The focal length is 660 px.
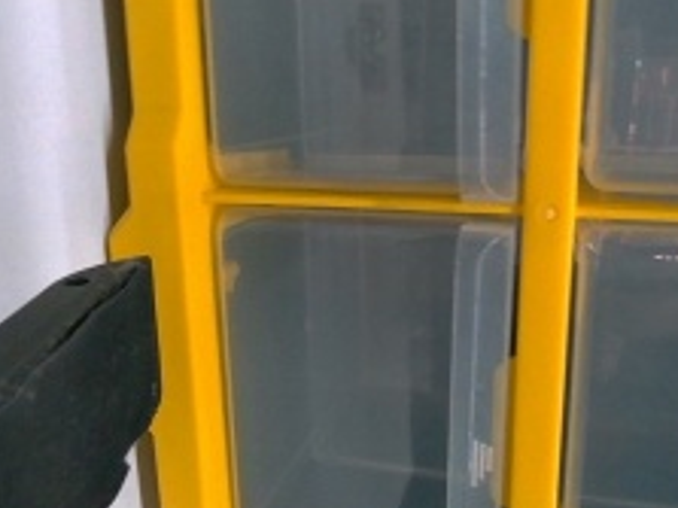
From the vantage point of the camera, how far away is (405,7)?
154 millimetres

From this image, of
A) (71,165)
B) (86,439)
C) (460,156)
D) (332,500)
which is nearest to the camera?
(86,439)

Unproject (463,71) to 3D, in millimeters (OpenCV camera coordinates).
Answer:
(27, -39, 140)

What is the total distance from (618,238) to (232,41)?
106mm

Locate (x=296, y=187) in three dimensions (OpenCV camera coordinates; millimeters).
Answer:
(-11, -17, 171)

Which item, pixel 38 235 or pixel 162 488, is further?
pixel 162 488

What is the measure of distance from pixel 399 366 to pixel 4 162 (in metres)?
0.10

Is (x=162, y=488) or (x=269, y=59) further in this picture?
(x=162, y=488)

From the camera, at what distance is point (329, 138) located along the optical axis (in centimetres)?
16.8

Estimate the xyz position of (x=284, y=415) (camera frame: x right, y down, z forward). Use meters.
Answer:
(-0.015, 0.046, 0.190)

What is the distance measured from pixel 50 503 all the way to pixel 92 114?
0.12 metres

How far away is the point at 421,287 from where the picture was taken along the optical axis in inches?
6.49

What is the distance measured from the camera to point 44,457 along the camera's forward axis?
2.76 inches

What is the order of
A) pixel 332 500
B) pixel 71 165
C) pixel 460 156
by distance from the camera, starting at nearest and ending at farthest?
1. pixel 460 156
2. pixel 71 165
3. pixel 332 500

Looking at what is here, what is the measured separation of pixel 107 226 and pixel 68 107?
0.03 m

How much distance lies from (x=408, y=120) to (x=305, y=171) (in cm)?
3.0

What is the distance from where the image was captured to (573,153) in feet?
0.47

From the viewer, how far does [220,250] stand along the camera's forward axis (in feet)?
0.59

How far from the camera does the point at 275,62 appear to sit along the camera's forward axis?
16.6cm

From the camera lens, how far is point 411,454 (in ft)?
0.58

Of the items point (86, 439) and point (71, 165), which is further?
point (71, 165)

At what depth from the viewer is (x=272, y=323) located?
18.4cm
